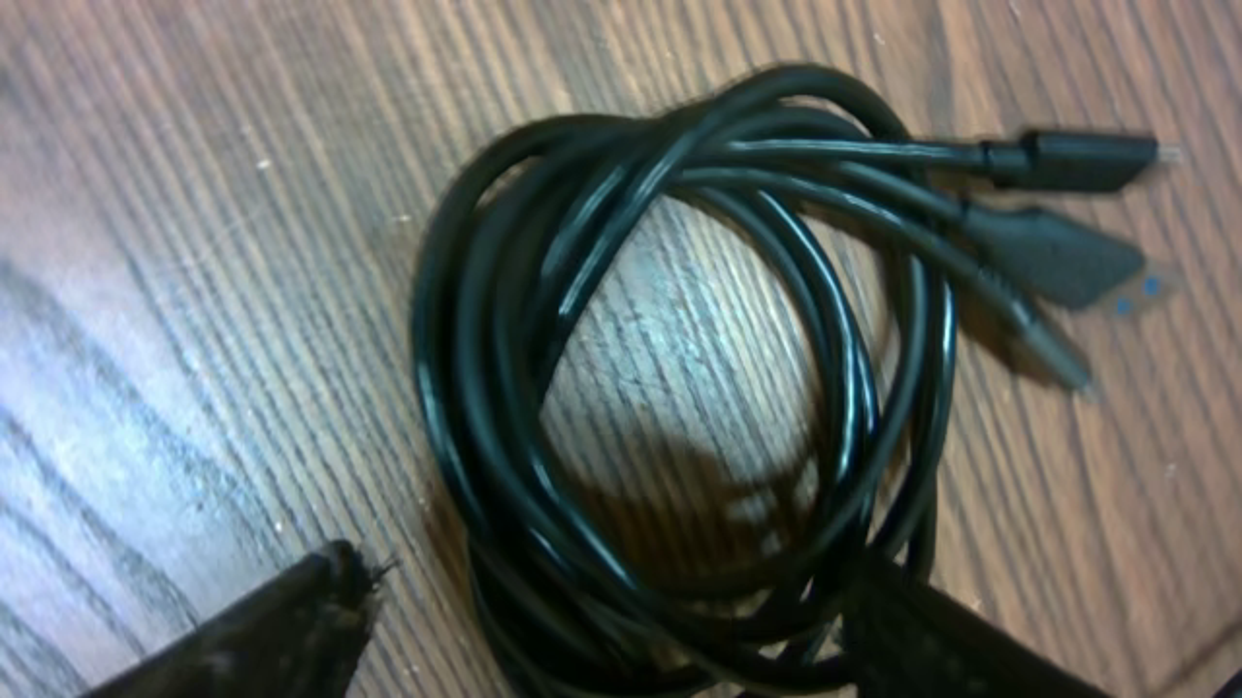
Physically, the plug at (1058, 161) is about 3 cm in length.
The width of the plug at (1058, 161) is 1 cm.
